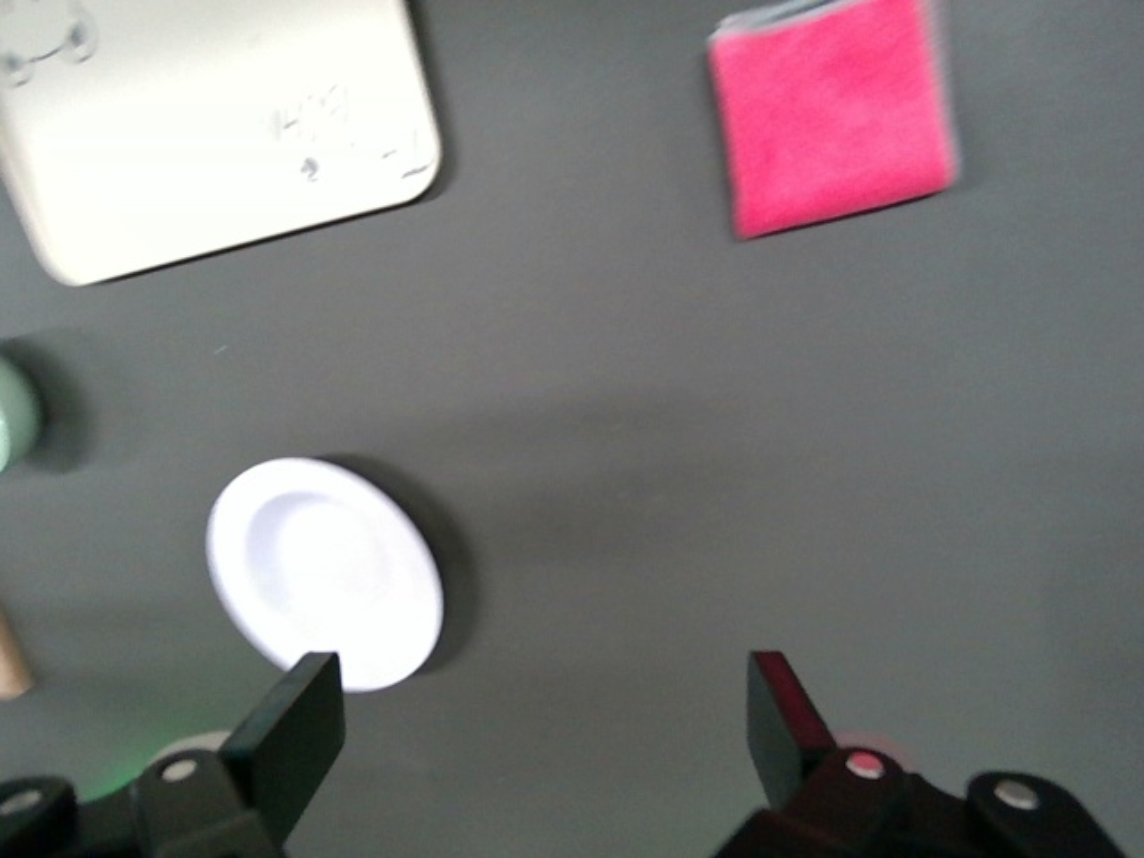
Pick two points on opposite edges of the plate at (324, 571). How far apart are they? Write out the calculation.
Physical size ≈ 21.9 cm
Edge pixels: (236, 479), (414, 672)
Size in pixels = √((414 − 236)² + (672 − 479)²) = 263 px
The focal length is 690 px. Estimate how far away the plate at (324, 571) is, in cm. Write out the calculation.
Distance = focal length × physical size / size in pixels = 690 × 21.9 / 263 = 57.5 cm
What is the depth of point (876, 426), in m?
0.452
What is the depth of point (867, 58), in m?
0.375
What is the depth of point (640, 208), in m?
0.449
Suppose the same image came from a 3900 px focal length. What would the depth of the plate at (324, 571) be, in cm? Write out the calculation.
Distance = focal length × physical size / size in pixels = 3900 × 21.9 / 263 = 324.8 cm
